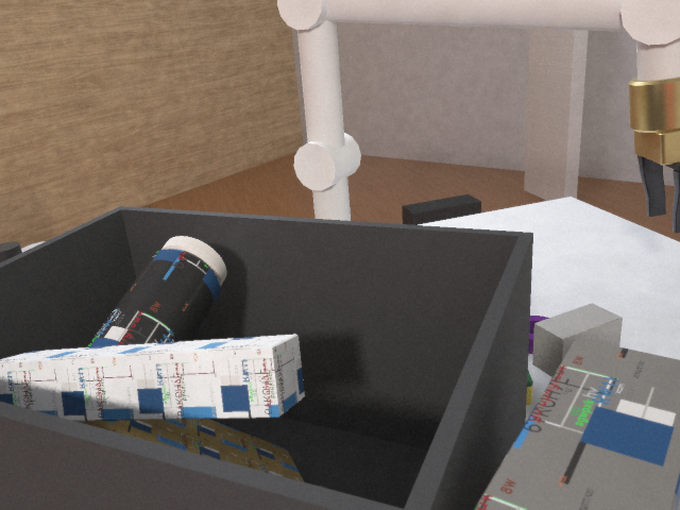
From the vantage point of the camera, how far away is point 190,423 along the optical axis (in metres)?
0.51

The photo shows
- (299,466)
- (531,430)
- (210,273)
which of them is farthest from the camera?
(299,466)

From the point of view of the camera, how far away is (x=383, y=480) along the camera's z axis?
0.55 meters

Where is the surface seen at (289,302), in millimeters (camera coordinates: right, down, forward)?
(-47, 44, 577)

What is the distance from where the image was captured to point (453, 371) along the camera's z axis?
21.13 inches

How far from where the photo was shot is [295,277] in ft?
1.85

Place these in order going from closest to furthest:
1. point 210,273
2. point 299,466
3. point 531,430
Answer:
point 531,430, point 210,273, point 299,466

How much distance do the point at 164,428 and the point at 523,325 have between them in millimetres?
276

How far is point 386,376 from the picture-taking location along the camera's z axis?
1.859 ft

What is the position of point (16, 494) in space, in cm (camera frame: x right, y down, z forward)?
(-17.4, 12.9, 32.8)

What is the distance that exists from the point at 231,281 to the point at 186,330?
0.403 feet

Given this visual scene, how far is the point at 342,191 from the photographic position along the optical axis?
0.92 metres

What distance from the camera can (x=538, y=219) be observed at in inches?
43.90

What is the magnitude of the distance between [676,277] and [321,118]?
529 mm

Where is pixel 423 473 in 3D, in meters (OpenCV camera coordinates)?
(0.033, 0.086, 0.249)

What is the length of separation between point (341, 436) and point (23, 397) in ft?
1.02

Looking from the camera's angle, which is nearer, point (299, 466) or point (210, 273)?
point (210, 273)

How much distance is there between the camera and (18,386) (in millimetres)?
386

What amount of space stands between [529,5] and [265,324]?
443 mm

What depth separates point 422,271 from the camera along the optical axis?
1.677 feet
